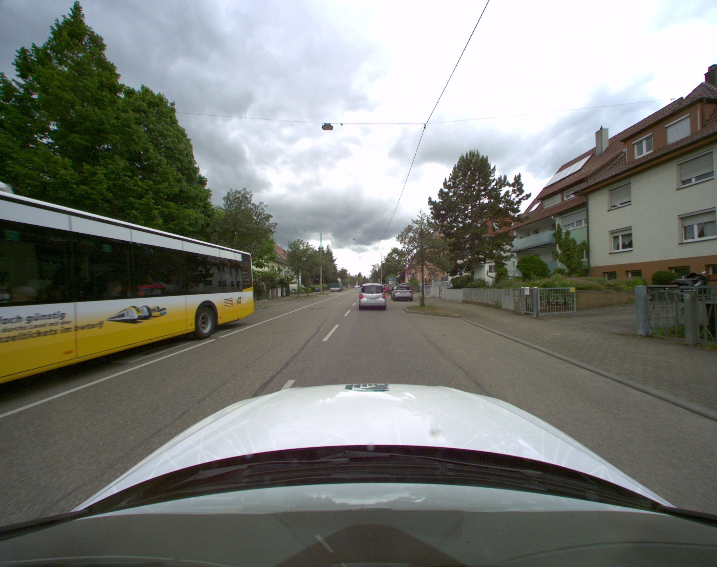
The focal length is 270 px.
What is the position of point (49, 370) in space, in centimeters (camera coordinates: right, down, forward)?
(-469, 130, 401)

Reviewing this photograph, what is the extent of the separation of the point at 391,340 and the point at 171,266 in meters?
8.29

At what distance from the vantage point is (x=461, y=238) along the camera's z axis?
2133 cm

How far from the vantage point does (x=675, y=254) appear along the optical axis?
14.6 m

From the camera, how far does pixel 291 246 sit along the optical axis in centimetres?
3051

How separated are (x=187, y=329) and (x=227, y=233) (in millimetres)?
9866

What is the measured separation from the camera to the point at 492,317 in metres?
11.7

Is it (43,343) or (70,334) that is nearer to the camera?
(43,343)

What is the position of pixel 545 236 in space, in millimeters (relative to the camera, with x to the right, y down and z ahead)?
(16805, -4187, 24827)

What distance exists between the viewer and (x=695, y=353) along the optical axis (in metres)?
5.28

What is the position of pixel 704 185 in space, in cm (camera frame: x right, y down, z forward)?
(1696, -474, 1335)

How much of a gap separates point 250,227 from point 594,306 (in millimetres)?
17912

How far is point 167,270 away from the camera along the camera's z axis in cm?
861

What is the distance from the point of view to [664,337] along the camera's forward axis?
664cm

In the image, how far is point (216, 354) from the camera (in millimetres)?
6187

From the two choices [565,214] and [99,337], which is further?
[565,214]

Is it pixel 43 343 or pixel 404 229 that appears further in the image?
pixel 404 229

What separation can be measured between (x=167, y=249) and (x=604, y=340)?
10.9 meters

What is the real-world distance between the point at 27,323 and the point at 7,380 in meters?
0.75

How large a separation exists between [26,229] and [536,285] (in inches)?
634

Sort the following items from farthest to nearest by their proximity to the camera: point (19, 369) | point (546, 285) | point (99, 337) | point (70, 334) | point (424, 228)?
point (424, 228) > point (546, 285) > point (99, 337) > point (70, 334) > point (19, 369)

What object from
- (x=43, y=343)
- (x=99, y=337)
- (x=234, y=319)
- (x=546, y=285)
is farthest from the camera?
(x=546, y=285)

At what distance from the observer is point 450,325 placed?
9863 mm
